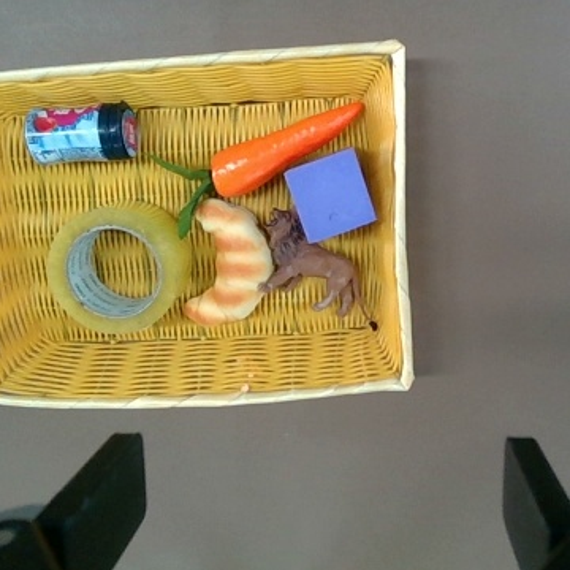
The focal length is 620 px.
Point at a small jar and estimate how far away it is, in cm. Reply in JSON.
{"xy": [98, 132], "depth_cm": 49.6}
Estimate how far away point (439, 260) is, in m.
0.576
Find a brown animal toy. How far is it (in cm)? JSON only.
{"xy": [298, 258], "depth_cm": 53.6}
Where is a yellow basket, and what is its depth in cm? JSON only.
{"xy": [3, 203], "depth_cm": 54.8}
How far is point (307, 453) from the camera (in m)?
0.616
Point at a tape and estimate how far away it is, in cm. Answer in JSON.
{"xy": [102, 309], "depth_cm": 53.3}
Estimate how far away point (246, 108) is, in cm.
54.1
